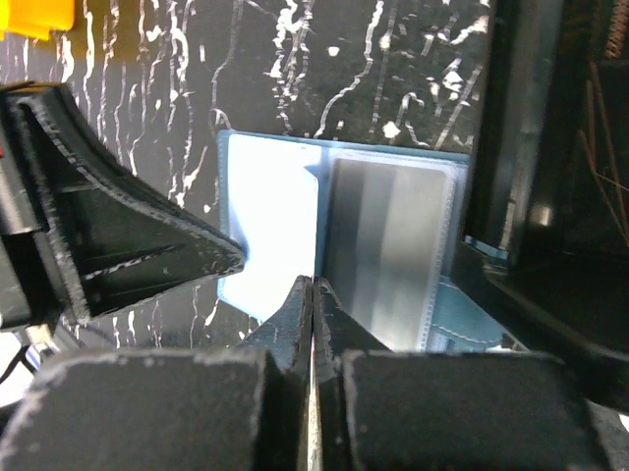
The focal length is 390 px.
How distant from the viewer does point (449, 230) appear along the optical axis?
140 millimetres

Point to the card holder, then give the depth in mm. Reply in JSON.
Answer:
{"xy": [265, 216], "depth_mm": 201}

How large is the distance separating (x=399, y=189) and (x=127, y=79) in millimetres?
253

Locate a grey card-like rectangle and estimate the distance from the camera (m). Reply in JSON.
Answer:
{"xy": [392, 245], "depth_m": 0.157}

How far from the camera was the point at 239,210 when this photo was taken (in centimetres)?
21.3

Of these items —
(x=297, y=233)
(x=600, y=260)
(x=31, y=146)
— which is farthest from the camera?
(x=297, y=233)

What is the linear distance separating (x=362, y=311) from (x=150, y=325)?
0.21 meters

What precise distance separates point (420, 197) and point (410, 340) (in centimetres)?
5.8

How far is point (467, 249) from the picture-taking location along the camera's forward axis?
4.30 inches

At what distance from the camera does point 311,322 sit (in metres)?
0.10

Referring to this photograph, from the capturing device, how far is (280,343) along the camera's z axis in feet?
0.28

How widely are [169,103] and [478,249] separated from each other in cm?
23.6

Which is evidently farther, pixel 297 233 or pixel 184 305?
pixel 184 305

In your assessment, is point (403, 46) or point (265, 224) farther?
point (265, 224)

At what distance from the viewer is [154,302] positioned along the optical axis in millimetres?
304

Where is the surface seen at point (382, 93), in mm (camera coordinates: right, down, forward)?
(27, -62, 162)

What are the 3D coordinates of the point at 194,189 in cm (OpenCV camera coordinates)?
(-8.2, -3.3, 25.5)

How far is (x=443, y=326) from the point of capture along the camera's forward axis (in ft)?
0.48

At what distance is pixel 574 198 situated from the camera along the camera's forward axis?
118mm
